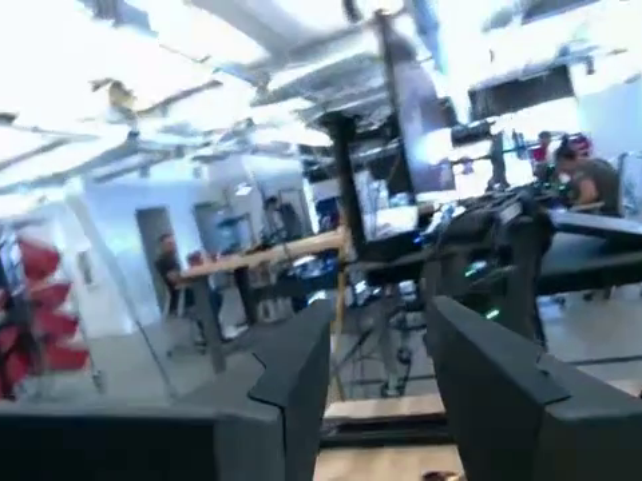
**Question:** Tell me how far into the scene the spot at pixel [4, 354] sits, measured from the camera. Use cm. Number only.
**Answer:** 331.5

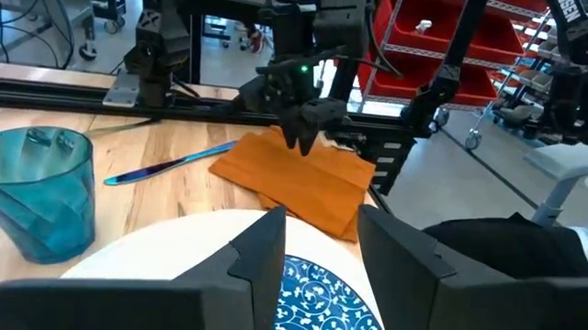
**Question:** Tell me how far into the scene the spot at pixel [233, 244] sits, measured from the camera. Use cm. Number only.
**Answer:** 7.4

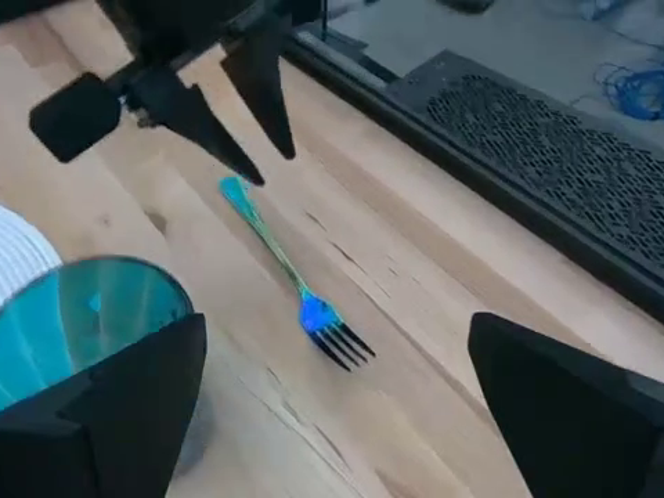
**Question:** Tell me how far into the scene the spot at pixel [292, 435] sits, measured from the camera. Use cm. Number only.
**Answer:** 26.0

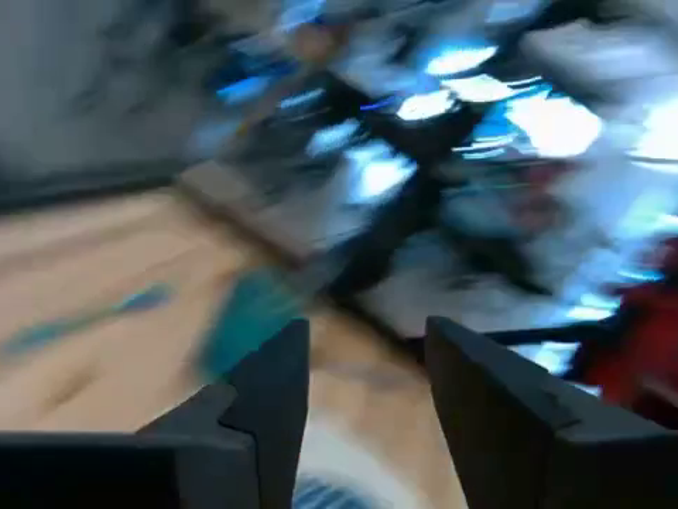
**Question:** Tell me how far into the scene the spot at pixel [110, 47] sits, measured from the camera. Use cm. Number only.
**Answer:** 309.8

